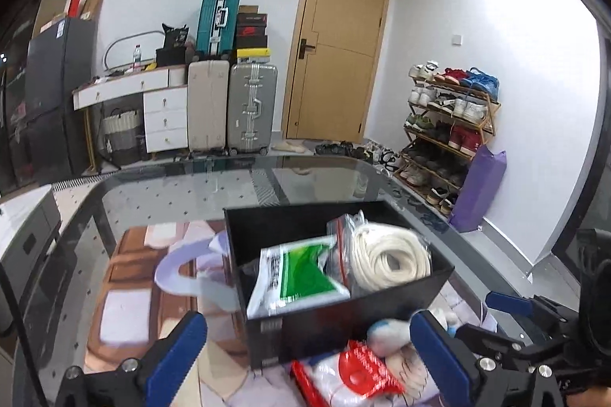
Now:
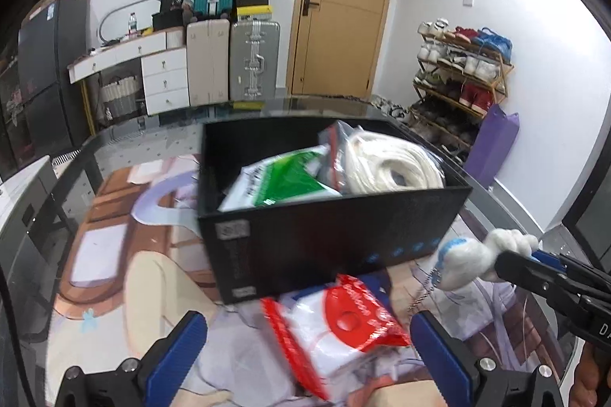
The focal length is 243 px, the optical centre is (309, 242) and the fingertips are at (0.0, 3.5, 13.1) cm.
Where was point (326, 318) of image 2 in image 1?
[341, 376]
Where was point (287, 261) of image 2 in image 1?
[307, 339]
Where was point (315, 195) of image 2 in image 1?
[330, 295]
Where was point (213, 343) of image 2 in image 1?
[247, 400]
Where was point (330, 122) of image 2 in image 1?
[337, 212]
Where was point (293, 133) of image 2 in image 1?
[304, 220]
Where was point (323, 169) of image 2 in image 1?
[332, 259]
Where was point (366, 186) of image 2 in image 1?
[368, 275]
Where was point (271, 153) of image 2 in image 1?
[286, 239]
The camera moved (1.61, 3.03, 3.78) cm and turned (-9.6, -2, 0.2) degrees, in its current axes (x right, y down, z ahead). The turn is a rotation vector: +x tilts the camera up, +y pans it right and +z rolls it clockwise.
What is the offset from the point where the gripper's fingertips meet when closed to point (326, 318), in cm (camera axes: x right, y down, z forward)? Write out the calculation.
Same point in image 1: (341, 376)
Lens distortion: too large to triangulate
Depth: about 12.4 cm
Right of the camera: about 0.9 cm
Down from the camera: about 4.1 cm
From the fingertips = (right, down, depth) - fingertips = (0.9, 4.1, 12.4) - (0.0, 3.5, 13.1) = (0.9, 0.6, -0.7) cm
Between the fingers? yes
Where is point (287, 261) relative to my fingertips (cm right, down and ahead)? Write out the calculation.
Same point in image 1: (307, 339)
Lens distortion: too large to triangulate
Depth: about 13.1 cm
Right of the camera = (x - centre x) * depth / focal length = (287 - 309) * 13.1 / 243 = -1.2 cm
Down from the camera = (y - centre y) * depth / focal length = (261 - 242) * 13.1 / 243 = 1.0 cm
From the fingertips = (right, down, depth) - fingertips = (-1.2, 1.0, 13.1) - (0.0, 3.5, 13.1) = (-1.2, -2.5, 0.0) cm
Between the fingers? no
